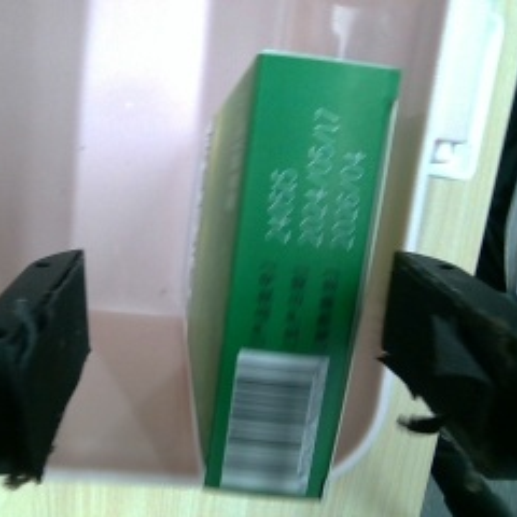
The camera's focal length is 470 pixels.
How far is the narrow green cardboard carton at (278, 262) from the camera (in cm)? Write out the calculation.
Real size ≈ 8.9 cm
Opposite edges: (240, 486), (313, 60)
Apparent size = √((313 - 240)² + (486 - 60)²) = 432 px
Distance = focal length · real size / apparent size = 470 · 8.9 / 432 = 9.7 cm
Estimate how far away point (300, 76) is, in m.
0.09
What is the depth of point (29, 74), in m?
0.21
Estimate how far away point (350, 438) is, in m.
0.12
